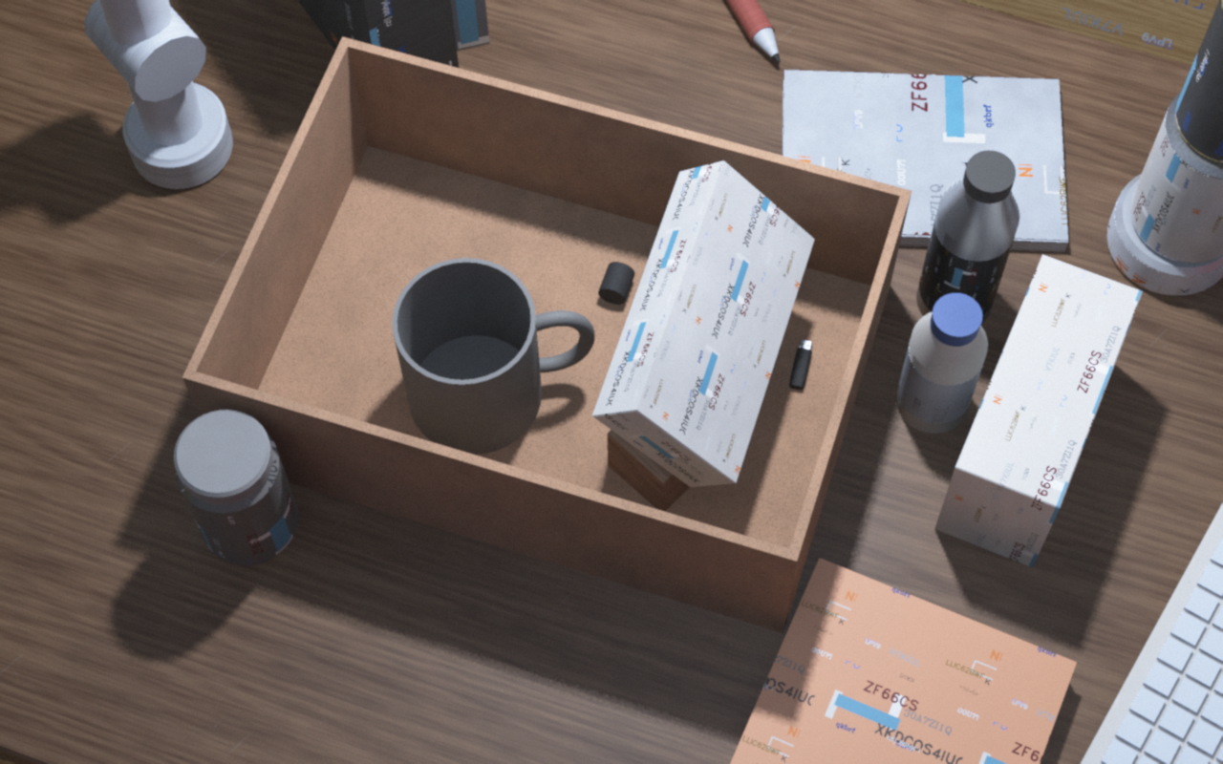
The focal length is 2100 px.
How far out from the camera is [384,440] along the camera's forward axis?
1236 millimetres

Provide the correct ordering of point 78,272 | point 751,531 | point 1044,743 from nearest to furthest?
point 1044,743 → point 751,531 → point 78,272

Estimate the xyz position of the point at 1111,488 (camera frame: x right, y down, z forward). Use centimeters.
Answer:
(32.0, 6.8, 134.5)

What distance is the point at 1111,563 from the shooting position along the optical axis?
4.336 ft

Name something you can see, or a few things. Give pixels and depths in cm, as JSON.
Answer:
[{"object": "cap", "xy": [616, 283], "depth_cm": 139.0}, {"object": "bottle", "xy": [972, 234], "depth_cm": 129.1}]

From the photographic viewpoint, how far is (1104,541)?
1.328 meters

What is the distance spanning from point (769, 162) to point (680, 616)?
289 mm

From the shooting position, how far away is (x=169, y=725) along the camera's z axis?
127.9 centimetres

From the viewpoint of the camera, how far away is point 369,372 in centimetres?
138.3

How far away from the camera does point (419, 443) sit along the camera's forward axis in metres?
1.230

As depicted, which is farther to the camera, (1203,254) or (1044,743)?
(1203,254)

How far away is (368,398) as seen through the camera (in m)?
1.374

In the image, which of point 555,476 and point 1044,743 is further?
point 555,476

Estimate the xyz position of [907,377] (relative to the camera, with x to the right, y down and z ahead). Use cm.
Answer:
(18.7, -0.3, 132.8)

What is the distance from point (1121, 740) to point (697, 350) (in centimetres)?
34.4

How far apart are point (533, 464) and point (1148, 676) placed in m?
0.404

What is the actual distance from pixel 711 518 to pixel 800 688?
131mm

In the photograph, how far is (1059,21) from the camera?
8.372 ft
